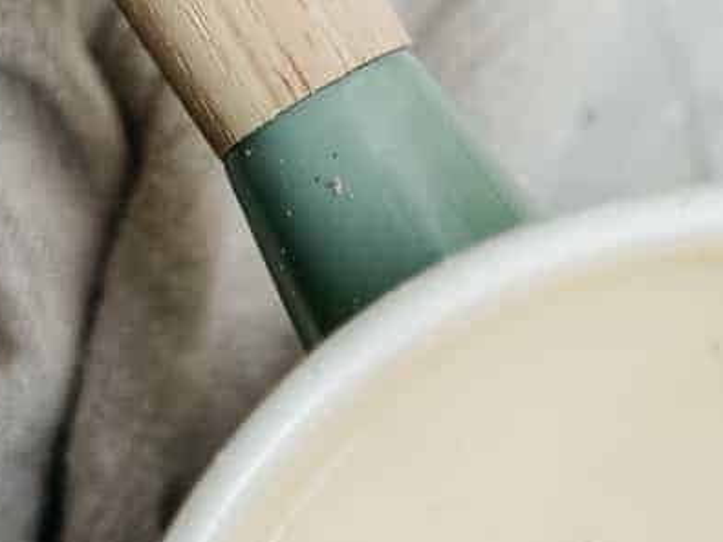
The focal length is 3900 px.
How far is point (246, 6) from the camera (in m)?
0.419
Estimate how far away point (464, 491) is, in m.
0.446
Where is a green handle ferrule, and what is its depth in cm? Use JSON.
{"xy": [366, 189], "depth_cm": 42.3}
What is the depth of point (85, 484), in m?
0.476
